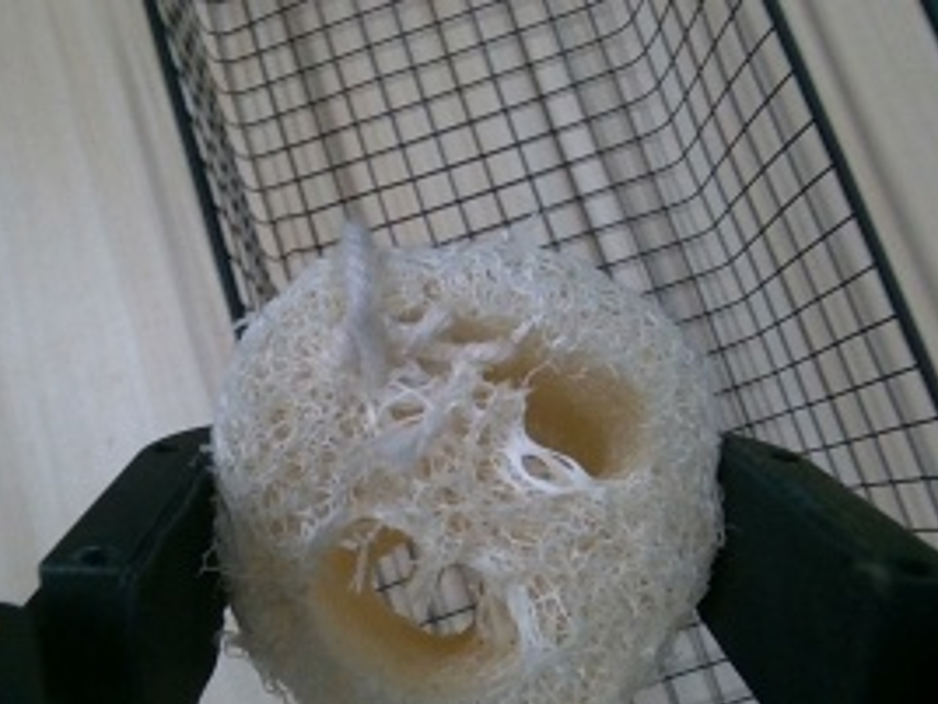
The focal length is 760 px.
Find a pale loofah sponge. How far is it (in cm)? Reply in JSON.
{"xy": [467, 436], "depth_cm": 7.3}
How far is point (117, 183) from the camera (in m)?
0.274
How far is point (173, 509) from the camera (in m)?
0.077
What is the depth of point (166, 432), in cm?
26.0
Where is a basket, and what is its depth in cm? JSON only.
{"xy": [603, 127], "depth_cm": 26.2}
